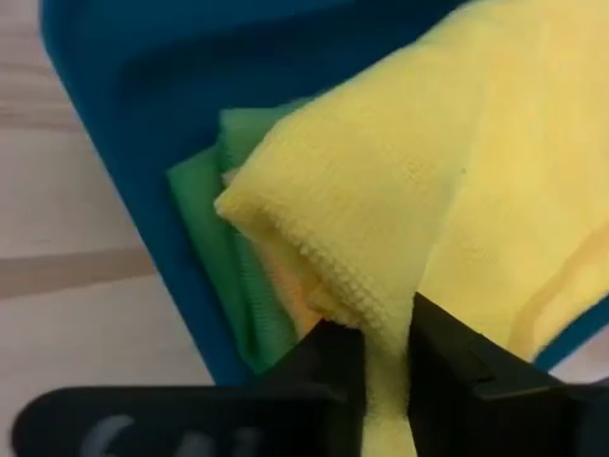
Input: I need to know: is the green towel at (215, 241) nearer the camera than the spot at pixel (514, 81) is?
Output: No
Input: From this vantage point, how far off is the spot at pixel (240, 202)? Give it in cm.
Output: Around 9.0cm
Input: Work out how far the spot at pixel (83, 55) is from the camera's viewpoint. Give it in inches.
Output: Around 5.9in
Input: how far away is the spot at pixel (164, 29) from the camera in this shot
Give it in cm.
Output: Around 15.7cm
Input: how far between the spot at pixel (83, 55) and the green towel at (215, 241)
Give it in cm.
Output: Around 7.9cm
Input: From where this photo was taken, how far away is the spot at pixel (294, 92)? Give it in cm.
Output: Around 17.9cm
